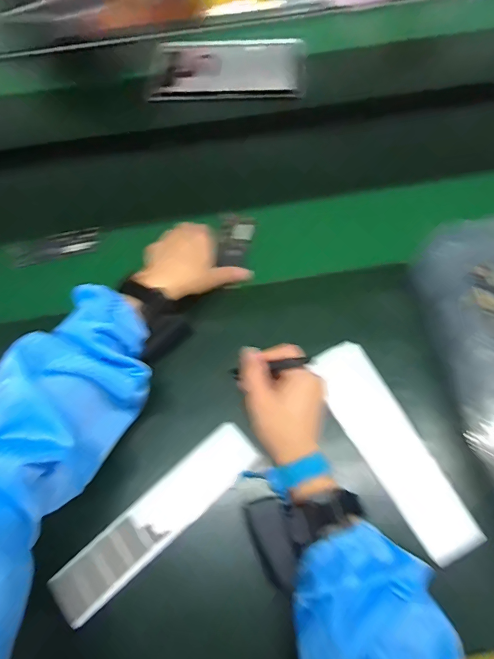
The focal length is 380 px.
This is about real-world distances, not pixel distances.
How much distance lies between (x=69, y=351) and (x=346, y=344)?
0.289m

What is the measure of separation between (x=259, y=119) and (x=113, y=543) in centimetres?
66.1

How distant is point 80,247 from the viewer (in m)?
0.543

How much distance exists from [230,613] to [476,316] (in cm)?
38.6

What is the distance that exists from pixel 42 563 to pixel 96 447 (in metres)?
0.120

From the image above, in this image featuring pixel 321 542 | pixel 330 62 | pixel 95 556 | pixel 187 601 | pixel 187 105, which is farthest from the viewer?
pixel 330 62

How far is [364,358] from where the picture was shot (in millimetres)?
438

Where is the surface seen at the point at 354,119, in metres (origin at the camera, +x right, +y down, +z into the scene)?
(0.190, -0.369, 0.674)

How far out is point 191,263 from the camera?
43.5 centimetres

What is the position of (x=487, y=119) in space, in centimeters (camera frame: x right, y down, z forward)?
(41.4, -36.3, 66.2)

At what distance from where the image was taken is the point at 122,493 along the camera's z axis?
38.9cm

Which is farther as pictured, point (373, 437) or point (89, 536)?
point (373, 437)

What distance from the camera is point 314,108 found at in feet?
2.186

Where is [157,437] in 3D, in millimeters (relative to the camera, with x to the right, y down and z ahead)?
(-95, 114, 408)

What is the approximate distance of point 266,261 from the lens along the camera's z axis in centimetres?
53.3

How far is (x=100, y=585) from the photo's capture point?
35.5cm

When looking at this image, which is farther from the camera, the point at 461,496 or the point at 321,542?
the point at 461,496

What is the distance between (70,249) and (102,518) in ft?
1.164

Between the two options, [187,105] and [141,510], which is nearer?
[141,510]

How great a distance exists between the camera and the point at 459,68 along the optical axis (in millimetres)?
923

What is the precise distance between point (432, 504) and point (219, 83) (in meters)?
0.765

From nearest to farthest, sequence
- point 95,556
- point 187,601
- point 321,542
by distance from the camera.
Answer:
point 321,542 < point 95,556 < point 187,601

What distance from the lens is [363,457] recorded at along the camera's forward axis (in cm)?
41.5
